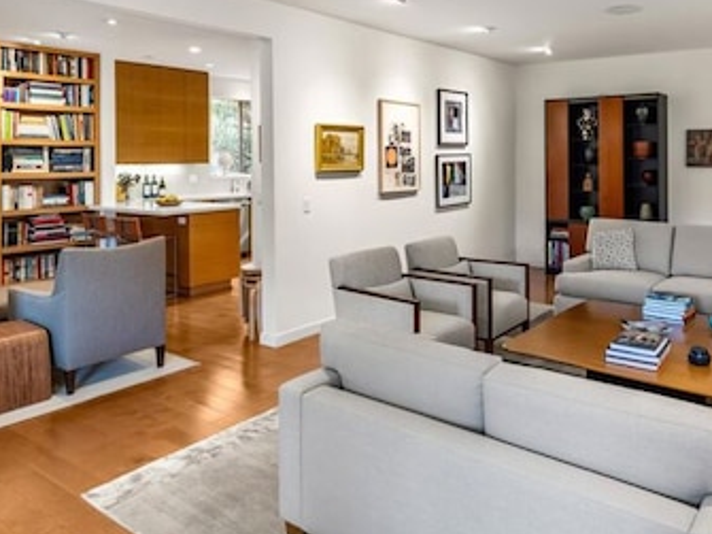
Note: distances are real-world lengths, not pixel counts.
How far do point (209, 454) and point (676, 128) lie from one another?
5871 mm

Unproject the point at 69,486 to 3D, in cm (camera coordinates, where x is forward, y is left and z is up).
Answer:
(312, 125, -96)

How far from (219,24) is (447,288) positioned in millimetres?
2422

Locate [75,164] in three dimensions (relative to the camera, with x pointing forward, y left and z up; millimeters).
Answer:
(7159, 2976, 1139)

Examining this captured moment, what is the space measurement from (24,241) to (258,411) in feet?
14.4

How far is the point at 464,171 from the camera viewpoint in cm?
693

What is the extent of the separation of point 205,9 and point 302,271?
2.10m

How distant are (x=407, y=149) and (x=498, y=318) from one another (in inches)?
95.3

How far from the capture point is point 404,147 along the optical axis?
6.08 m

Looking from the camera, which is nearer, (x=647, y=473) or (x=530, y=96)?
(x=647, y=473)

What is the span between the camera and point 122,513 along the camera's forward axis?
9.35 feet

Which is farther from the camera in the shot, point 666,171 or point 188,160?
point 188,160

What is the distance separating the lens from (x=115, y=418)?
12.7 feet

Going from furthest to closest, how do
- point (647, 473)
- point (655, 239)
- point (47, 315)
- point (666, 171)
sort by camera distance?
point (666, 171) > point (655, 239) > point (47, 315) > point (647, 473)

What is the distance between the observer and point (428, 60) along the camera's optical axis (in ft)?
20.7

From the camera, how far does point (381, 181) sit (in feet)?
19.2

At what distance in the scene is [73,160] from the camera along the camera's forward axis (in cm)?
714

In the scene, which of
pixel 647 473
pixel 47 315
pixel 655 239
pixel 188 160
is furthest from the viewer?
pixel 188 160

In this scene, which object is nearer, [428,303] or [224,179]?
[428,303]

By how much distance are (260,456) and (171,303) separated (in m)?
3.83

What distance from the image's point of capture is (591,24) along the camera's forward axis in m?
5.17

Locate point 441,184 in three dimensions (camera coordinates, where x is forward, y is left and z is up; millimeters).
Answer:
(6578, -927, 898)

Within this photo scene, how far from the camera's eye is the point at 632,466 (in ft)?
5.30
